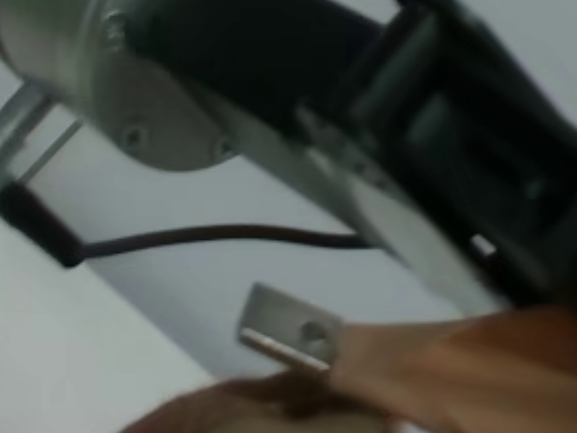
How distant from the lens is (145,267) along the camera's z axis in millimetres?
719

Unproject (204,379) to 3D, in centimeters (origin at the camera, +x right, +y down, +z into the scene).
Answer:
(-4.4, 8.5, 70.5)

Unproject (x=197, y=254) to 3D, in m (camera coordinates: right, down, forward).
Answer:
(-0.049, 0.020, 0.715)

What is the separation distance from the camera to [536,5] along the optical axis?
0.654 meters

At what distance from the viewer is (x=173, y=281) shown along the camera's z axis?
2.363ft

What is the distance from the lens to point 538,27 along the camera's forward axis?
658mm

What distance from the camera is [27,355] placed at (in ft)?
1.963

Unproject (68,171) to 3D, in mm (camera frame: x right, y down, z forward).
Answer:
(-116, -24, 703)

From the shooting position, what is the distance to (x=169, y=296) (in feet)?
2.373

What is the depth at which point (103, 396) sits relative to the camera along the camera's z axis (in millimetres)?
619

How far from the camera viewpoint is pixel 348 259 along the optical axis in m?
0.709

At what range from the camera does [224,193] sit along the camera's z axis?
702 mm
